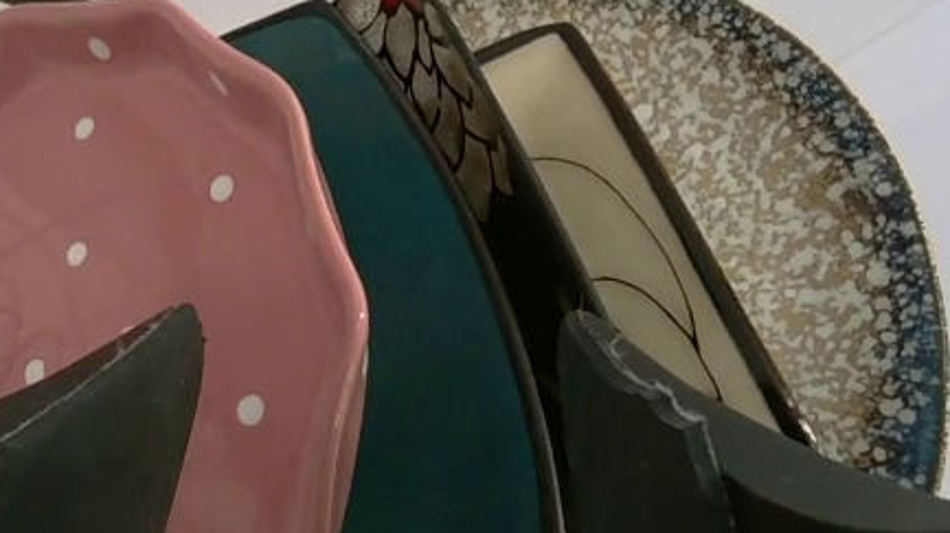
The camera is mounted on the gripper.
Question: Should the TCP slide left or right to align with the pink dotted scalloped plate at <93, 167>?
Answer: left

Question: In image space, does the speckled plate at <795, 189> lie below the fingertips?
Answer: no

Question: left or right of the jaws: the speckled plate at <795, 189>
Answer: right

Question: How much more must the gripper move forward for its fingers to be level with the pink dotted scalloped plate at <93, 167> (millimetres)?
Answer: 59

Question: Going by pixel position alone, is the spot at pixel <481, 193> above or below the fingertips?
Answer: above

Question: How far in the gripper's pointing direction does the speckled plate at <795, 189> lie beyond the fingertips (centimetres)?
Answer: 10

